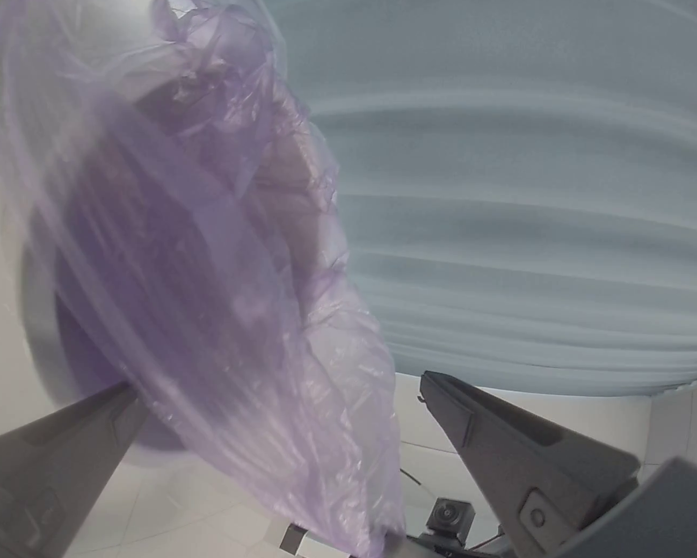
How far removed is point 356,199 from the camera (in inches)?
23.25

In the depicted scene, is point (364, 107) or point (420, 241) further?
point (420, 241)

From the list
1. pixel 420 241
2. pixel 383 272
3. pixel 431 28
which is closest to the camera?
pixel 431 28

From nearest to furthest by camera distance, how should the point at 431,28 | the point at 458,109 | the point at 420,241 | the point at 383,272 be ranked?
the point at 431,28, the point at 458,109, the point at 420,241, the point at 383,272

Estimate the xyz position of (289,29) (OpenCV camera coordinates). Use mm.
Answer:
(-57, -303, 253)

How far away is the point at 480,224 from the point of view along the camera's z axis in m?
0.54

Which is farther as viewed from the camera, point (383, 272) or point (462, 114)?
point (383, 272)

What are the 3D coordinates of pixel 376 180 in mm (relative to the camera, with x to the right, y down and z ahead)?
(47, -152, 420)

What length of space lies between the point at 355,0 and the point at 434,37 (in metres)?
0.10

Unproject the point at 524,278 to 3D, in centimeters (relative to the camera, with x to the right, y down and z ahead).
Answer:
(45.8, 0.8, 68.5)

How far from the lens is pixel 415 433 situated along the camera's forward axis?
2.40 meters

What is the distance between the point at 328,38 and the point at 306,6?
59 millimetres

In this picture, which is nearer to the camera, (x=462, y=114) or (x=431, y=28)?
(x=431, y=28)

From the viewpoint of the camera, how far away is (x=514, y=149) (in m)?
0.35

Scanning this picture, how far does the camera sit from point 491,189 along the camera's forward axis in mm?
382

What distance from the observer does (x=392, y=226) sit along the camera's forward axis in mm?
584

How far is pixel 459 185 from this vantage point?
0.39 m

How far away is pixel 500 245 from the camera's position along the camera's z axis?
539 mm

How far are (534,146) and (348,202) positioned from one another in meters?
0.37

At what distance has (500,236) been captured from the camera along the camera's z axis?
0.54 metres

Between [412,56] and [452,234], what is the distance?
37.4cm

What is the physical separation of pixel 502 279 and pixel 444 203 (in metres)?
0.30

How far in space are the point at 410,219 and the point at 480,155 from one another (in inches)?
8.65
